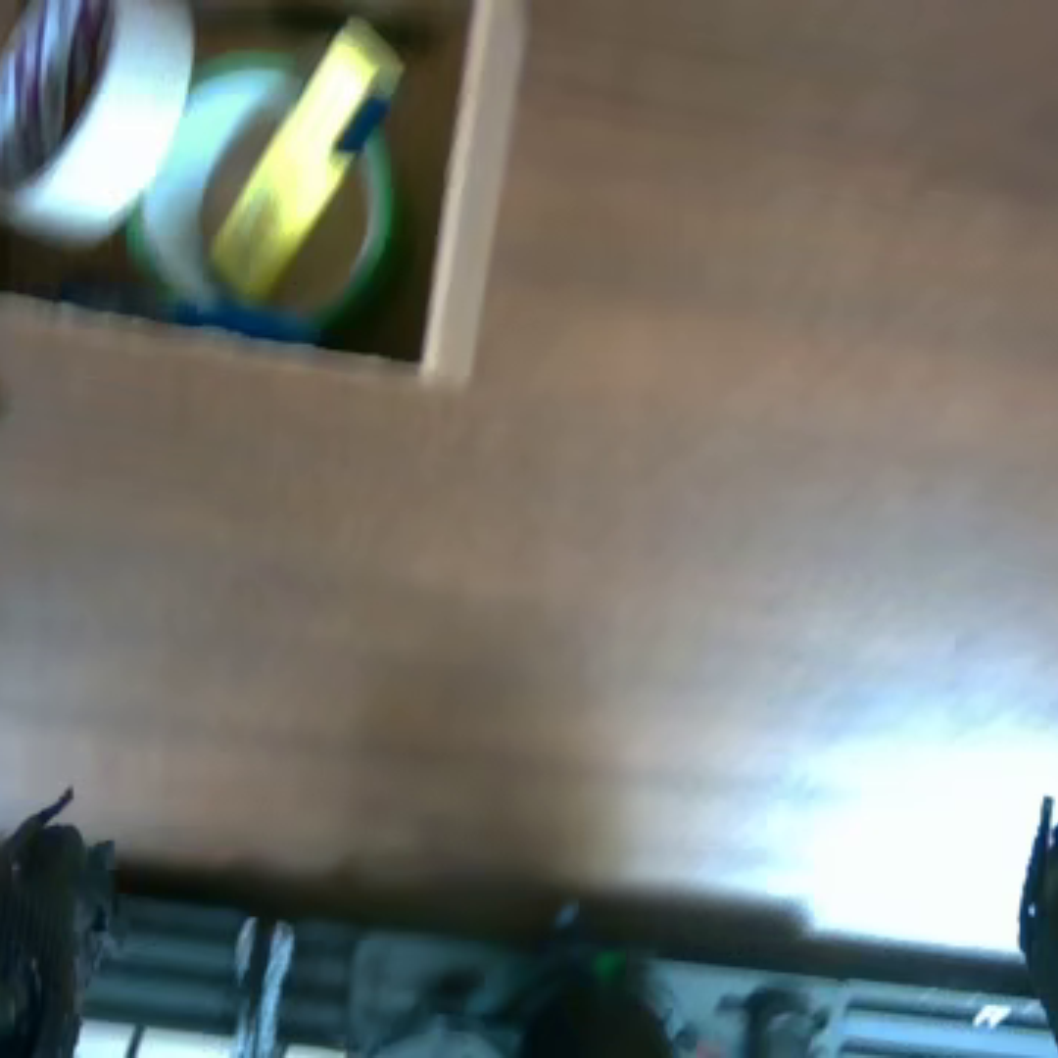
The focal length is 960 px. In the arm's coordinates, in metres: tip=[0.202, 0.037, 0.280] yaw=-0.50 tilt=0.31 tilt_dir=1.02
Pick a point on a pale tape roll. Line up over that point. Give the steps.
Pale tape roll: pixel (66, 204)
Where the gripper would land: (563, 529)
Error right in the image: about -0.168 m
Error up in the image: about 0.116 m
Image right, in the arm's axes = (cos(yaw), sin(yaw)) = (cos(-0.50), sin(-0.50)) = (0.878, -0.479)
Image up, in the arm's axes = (-sin(yaw), cos(yaw)) = (0.479, 0.878)
Move = error right * image right + error up * image up = -0.168 * (0.878, -0.479) + 0.116 * (0.479, 0.878) = (-0.092, 0.182) m
New position = tip + move = (0.202, 0.037) + (-0.092, 0.182) = (0.110, 0.219) m
Distance to move = sqrt((-0.092)^2 + 0.182^2) = 0.204 m
Lined up before the move (within 0.02 m)? 0.204 >= 0.02, so no
